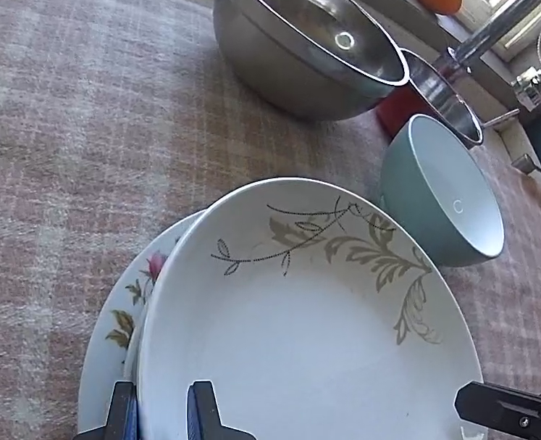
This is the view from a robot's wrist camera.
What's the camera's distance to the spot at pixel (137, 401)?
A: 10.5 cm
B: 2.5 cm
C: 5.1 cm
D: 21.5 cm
A

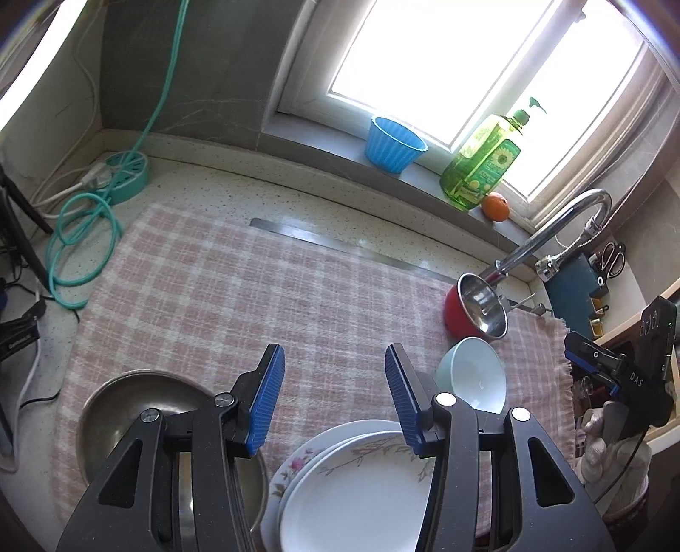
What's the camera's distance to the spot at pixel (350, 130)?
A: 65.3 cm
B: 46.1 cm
B

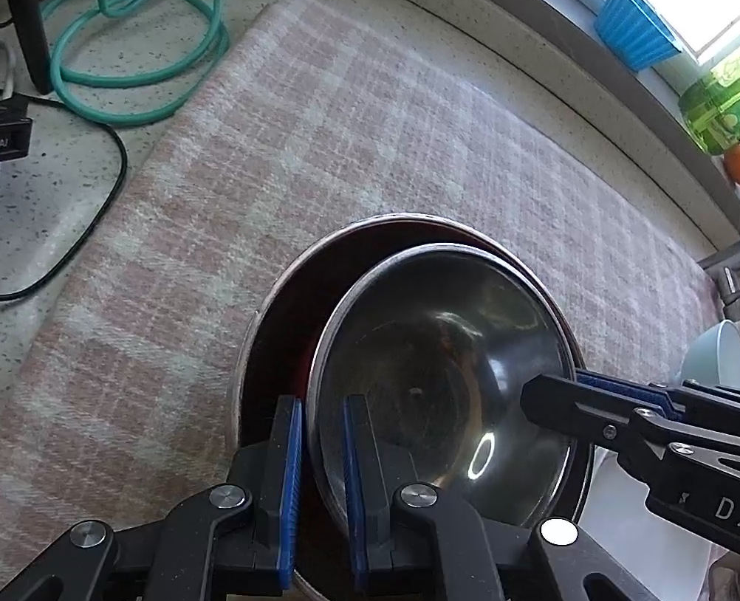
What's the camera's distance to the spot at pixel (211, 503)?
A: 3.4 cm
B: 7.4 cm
B

